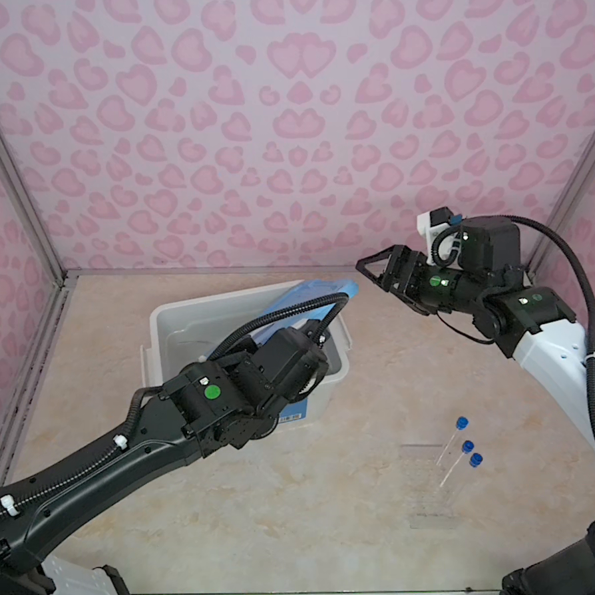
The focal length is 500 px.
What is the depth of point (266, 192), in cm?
110.1
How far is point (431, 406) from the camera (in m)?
0.995
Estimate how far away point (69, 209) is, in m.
1.131
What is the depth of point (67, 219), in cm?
114.6
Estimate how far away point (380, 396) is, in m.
1.014
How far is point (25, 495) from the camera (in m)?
0.420
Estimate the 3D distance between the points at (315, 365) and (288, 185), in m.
0.650
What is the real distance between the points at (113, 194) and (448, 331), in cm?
78.1
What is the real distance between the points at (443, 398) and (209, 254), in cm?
63.8
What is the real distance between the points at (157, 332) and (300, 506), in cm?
39.8
